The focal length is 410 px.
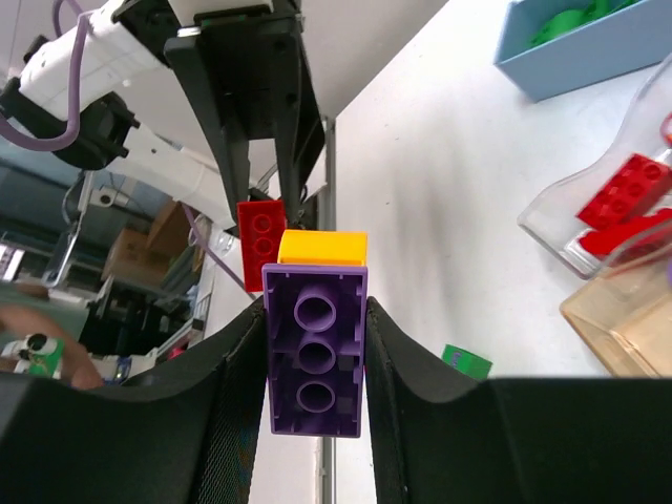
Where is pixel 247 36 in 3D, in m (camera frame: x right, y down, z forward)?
(-0.054, -0.135, 0.247)

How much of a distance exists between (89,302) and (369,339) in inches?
112.31

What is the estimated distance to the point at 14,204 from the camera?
3969 mm

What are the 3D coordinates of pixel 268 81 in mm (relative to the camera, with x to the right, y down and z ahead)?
(-46, -119, 276)

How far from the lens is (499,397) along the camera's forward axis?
0.116 feet

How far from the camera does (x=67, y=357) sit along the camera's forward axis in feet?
3.118

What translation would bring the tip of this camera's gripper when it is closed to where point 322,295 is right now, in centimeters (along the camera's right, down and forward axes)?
(0.2, -0.5, -2.4)

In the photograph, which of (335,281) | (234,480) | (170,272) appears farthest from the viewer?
(170,272)

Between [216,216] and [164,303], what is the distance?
2531 millimetres

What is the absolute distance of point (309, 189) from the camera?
81.5 centimetres

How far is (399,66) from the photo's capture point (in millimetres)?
713

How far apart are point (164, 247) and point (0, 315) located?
334.7 centimetres

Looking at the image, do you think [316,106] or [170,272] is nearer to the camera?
[316,106]

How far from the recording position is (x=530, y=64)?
0.391 m

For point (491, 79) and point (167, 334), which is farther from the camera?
point (167, 334)

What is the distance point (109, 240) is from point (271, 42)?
468.5 cm

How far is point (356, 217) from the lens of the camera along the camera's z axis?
2.144 feet

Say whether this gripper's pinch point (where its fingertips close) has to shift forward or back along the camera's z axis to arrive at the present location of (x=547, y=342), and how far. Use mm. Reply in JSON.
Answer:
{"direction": "forward", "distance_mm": 193}

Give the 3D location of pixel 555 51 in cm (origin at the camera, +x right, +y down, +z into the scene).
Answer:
(19.9, -18.7, 36.8)

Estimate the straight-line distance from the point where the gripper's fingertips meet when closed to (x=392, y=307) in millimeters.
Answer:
374

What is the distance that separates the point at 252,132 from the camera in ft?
1.055

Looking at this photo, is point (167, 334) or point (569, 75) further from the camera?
point (167, 334)

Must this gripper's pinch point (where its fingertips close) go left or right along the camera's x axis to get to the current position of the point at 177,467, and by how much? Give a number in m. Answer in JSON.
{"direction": "left", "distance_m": 0.018}

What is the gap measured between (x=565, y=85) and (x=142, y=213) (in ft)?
15.444

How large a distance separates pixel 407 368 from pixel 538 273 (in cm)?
33.4

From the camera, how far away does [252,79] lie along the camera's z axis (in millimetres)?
275

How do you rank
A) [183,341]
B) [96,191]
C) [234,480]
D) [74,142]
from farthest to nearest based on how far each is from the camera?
[183,341]
[96,191]
[74,142]
[234,480]
